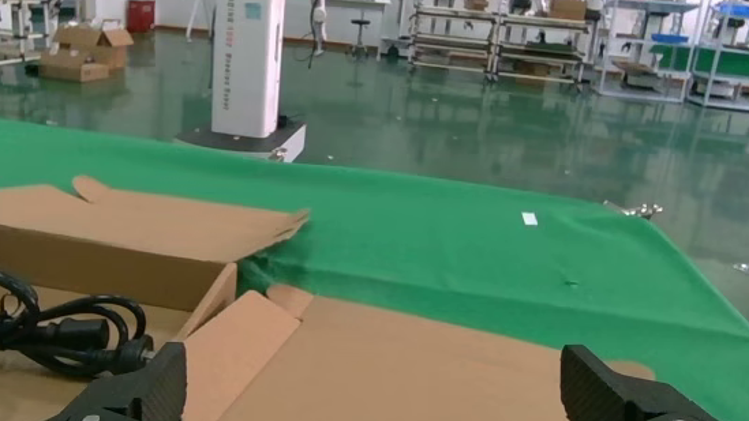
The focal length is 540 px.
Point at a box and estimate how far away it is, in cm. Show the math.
Pixel: (565, 8)
Edge pixels: (551, 7), (584, 11)
Apparent span = √((584 − 551)² + (11 − 7)²) = 33 px
Actual span ≈ 36.0 cm
Depth = focal length × actual span ÷ apparent span = 540 × 36.0 ÷ 33 = 589.1 cm
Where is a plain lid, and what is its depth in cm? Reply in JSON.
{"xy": [188, 228], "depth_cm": 57.0}
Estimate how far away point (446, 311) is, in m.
0.491
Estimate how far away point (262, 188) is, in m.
0.747
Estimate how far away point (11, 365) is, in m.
0.379
